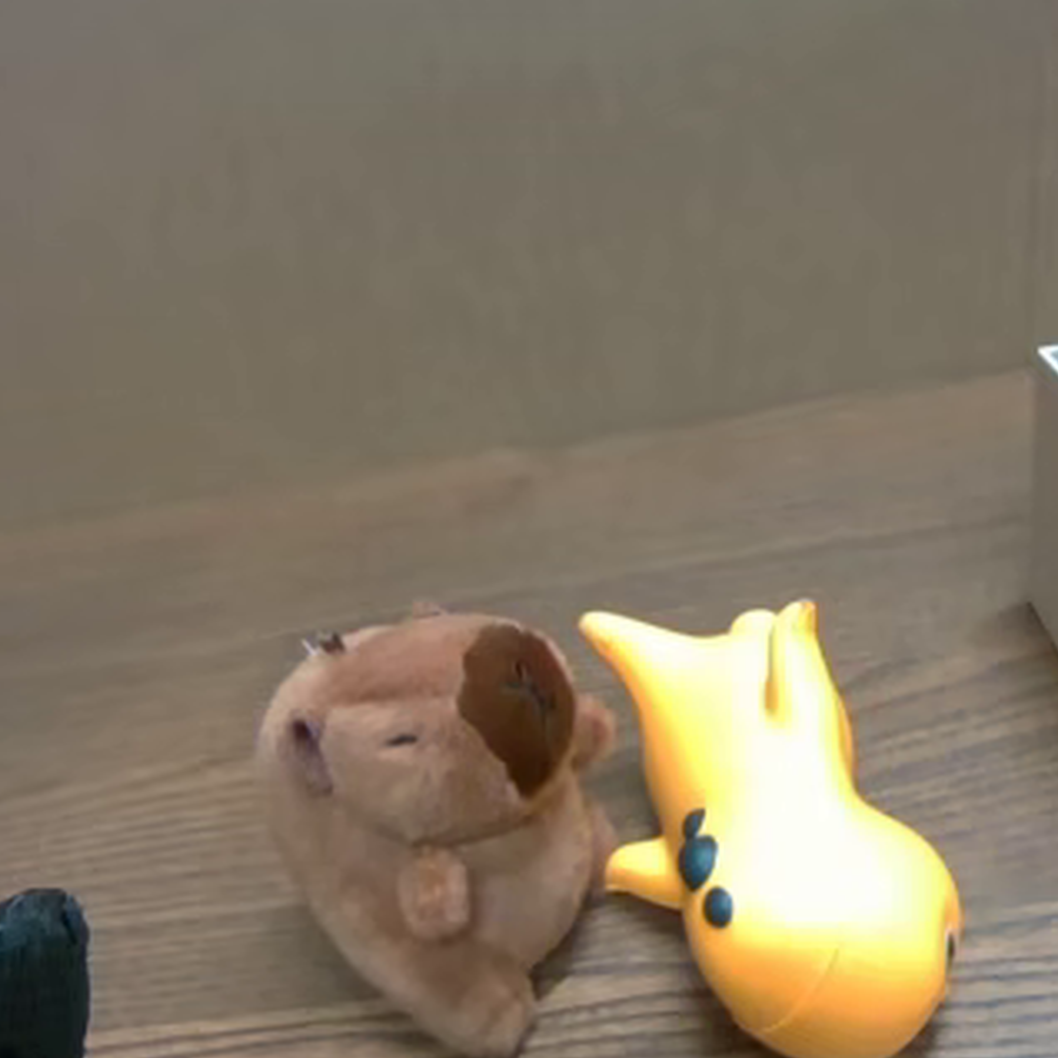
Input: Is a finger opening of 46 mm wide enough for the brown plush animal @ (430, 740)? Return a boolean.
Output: False
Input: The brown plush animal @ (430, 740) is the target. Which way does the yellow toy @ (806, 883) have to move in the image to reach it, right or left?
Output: Left
